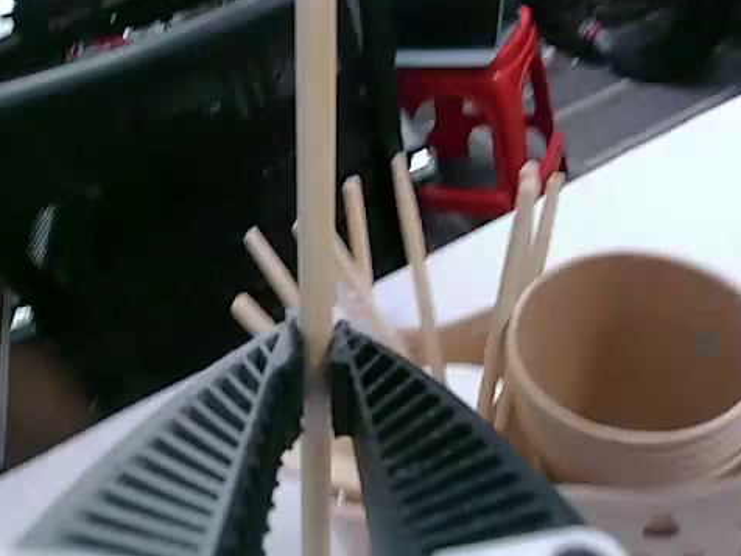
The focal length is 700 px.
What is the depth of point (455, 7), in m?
1.38
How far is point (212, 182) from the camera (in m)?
0.66
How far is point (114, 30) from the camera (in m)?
1.25
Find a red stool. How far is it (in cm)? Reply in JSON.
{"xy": [491, 83], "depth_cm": 132.6}
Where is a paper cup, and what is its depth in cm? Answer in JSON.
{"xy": [639, 355], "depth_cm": 25.2}
